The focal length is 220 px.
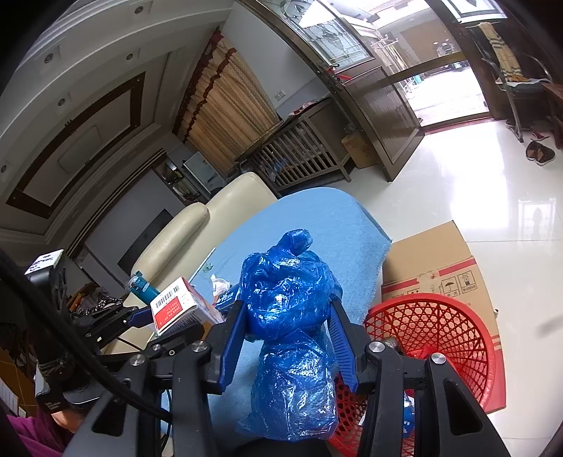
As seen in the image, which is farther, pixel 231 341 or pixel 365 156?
pixel 365 156

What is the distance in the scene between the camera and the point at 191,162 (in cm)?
421.0

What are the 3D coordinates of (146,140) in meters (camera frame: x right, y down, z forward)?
(-2.999, -2.331, 3.547)

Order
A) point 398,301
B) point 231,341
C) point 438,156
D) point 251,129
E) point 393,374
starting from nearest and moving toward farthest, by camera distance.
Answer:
point 393,374, point 231,341, point 398,301, point 438,156, point 251,129

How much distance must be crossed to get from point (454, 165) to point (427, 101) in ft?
4.883

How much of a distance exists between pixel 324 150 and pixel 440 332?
208.2 cm

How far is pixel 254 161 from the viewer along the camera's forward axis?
2724 mm

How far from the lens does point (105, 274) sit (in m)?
3.218

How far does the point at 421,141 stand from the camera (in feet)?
5.578

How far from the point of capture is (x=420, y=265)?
425 mm

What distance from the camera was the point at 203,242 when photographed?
103.0cm

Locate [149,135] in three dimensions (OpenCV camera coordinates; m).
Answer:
(-2.878, -2.389, 3.463)

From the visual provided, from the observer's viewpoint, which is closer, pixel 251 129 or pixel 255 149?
pixel 255 149

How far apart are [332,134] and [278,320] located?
2282mm

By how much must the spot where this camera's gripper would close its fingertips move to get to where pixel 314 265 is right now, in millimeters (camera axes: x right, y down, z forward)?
(18, -25, 7)

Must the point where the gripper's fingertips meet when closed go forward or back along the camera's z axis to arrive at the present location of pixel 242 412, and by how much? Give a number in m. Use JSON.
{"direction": "forward", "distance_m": 0.102}

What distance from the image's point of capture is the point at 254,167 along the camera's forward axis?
9.502 feet

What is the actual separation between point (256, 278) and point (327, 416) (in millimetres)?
91

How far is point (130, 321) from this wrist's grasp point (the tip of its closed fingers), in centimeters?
17.3

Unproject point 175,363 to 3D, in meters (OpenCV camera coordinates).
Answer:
(-0.042, 0.045, 0.067)

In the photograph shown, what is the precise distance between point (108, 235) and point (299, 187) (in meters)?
3.932

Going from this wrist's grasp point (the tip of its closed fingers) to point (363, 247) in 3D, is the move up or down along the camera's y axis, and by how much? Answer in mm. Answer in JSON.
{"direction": "up", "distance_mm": 37}

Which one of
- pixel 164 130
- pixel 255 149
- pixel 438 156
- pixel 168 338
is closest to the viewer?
pixel 168 338

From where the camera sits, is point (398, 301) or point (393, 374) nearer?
point (393, 374)

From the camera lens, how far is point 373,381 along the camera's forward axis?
0.211 ft

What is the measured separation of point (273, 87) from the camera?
2.295 metres

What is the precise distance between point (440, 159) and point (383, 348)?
1.876 meters
